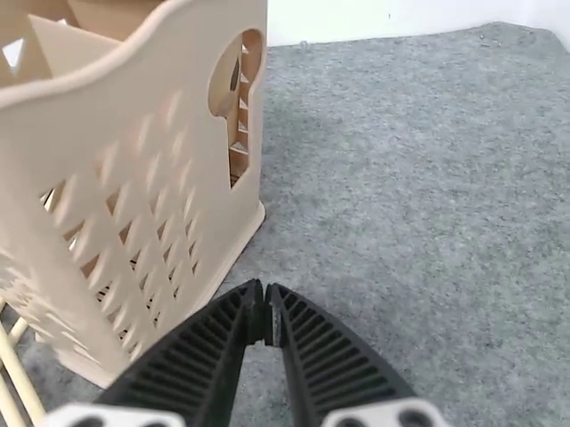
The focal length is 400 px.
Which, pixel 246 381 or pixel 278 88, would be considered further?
pixel 278 88

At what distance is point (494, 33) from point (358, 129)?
0.281 m

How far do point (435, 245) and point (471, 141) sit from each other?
0.130m

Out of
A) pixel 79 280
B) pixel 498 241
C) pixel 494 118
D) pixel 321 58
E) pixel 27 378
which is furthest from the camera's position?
pixel 321 58

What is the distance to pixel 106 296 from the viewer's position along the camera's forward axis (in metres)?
0.147

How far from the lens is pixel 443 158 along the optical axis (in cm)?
32.9

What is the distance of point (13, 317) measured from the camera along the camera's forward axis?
21.5cm

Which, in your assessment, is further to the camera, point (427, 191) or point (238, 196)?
point (427, 191)

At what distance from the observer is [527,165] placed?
0.328 metres

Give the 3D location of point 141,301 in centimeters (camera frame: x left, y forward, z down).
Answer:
(6.5, 17.0, 3.7)

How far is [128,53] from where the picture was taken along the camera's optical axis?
11.1 cm

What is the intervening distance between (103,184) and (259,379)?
12.7 centimetres

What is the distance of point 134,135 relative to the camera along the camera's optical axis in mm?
127

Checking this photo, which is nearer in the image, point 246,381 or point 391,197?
point 246,381

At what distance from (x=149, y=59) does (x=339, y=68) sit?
33.6cm

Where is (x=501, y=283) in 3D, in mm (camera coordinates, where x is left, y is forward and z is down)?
(-127, 248, 43)

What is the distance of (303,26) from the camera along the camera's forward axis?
0.448m

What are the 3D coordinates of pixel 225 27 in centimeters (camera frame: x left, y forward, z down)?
(2.6, 15.1, -7.0)

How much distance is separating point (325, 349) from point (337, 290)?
0.143 m

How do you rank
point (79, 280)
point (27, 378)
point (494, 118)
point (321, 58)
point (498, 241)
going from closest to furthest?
point (79, 280)
point (27, 378)
point (498, 241)
point (494, 118)
point (321, 58)

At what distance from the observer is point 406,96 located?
393 millimetres

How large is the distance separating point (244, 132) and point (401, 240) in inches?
5.01

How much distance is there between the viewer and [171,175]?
0.511 feet
